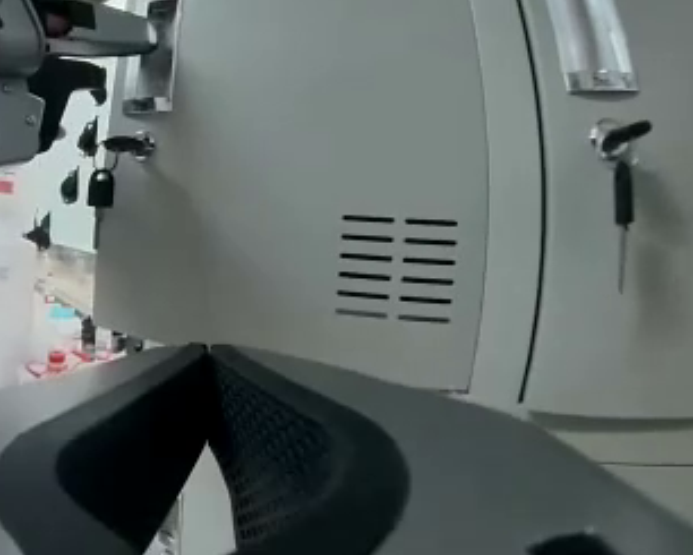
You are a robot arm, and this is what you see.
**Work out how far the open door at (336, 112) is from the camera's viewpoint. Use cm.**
19.8 centimetres

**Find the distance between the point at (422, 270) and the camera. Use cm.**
20.9 centimetres

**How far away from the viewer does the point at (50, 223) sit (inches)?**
69.0 inches

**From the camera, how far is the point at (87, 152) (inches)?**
58.3 inches

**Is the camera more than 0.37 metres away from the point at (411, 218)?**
Nope

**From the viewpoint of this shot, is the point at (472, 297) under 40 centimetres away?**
Yep

